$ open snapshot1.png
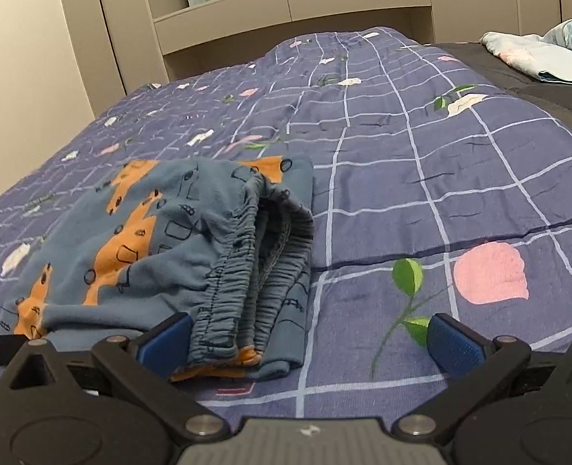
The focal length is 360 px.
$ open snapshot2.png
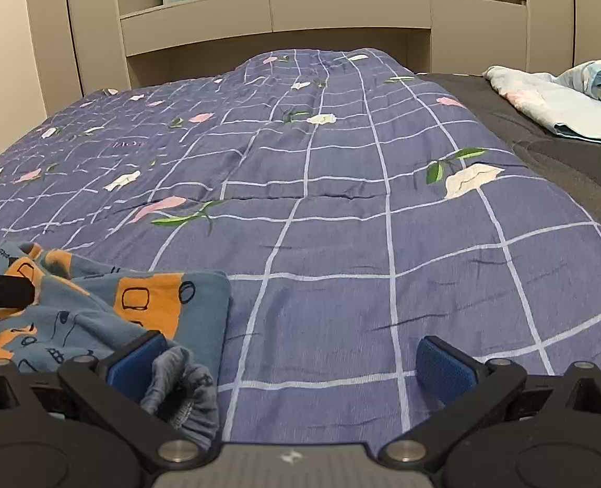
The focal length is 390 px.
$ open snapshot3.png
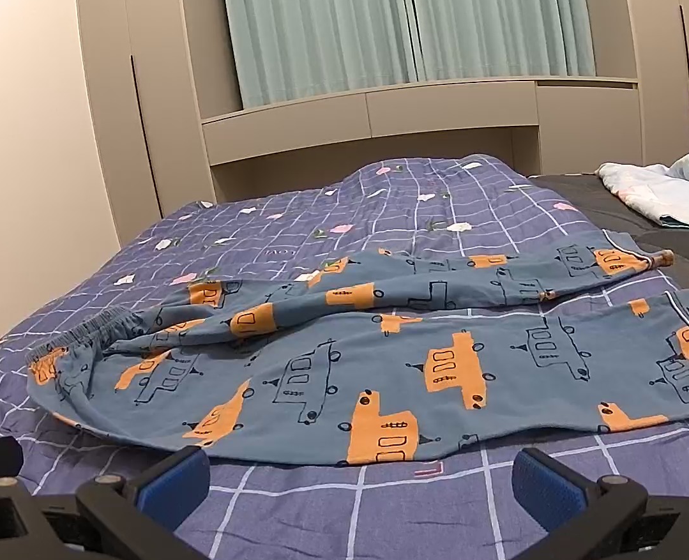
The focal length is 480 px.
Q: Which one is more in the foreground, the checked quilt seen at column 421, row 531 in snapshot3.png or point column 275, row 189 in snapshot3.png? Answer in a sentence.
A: In the depth comparison of the checked quilt seen at column 421, row 531 in snapshot3.png and point column 275, row 189 in snapshot3.png, the closer one is the checked quilt seen at column 421, row 531 in snapshot3.png.
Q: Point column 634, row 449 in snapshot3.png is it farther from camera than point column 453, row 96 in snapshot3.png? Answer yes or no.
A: no
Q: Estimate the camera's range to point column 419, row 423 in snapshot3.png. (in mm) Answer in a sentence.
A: Point column 419, row 423 in snapshot3.png sits 284 mm from the camera.
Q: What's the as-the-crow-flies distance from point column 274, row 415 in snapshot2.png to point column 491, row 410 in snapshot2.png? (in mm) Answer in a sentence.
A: The real-world distance between point column 274, row 415 in snapshot2.png and point column 491, row 410 in snapshot2.png is approximately 93 mm.
